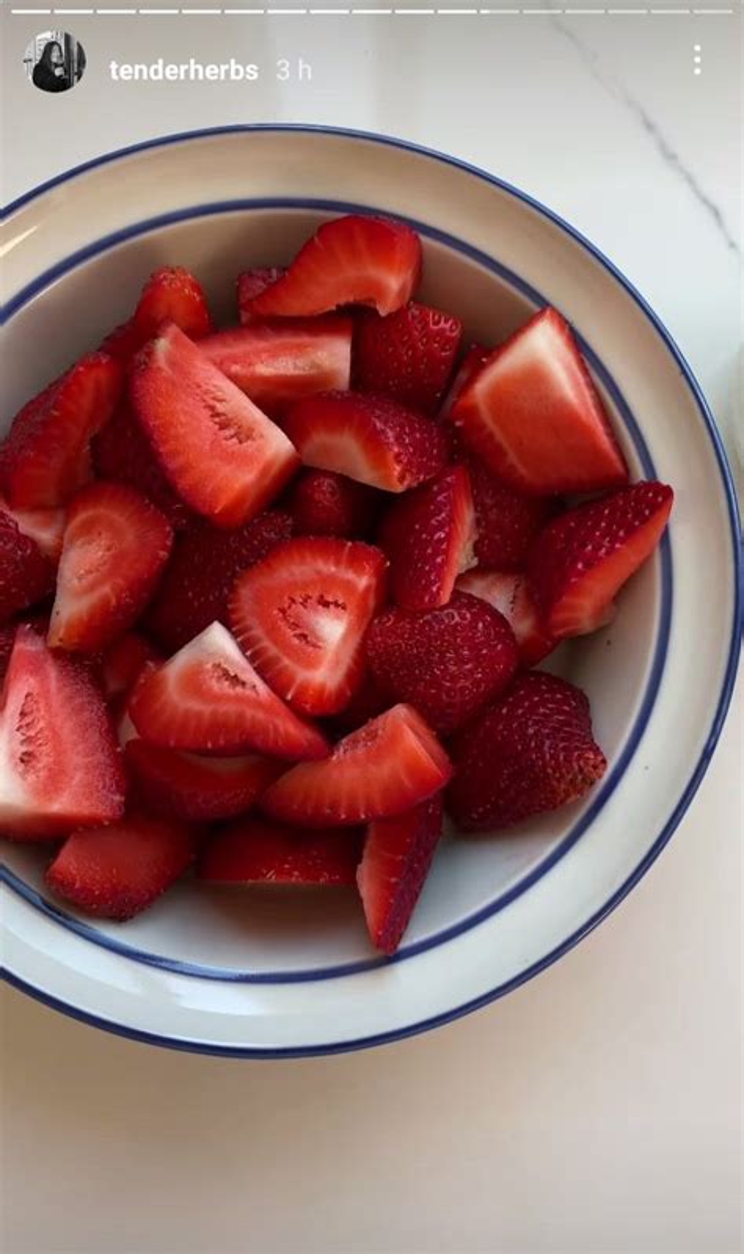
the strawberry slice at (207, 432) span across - 2.0 cm
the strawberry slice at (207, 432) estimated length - 3.7 cm
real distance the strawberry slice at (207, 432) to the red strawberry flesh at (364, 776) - 6.9 cm
